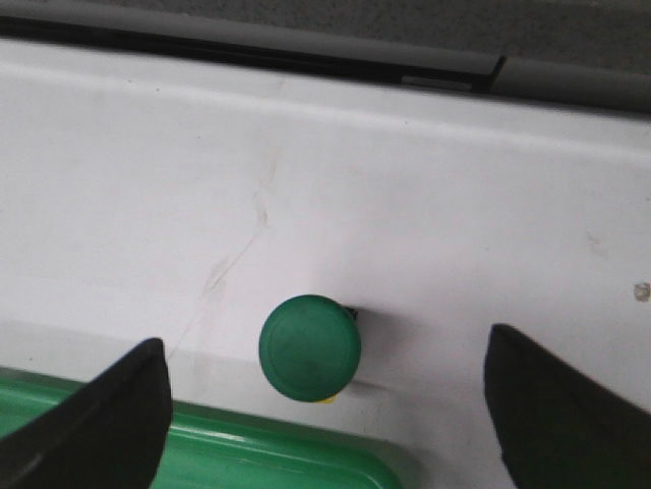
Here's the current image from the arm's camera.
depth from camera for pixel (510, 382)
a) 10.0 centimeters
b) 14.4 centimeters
a)
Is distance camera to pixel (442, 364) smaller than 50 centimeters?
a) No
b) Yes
b)
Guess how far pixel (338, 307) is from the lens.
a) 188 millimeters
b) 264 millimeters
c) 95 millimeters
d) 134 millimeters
a)
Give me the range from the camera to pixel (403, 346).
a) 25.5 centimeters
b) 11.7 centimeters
a)
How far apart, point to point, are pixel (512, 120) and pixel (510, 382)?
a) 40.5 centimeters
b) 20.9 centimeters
b)
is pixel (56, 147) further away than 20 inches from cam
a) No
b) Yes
a)
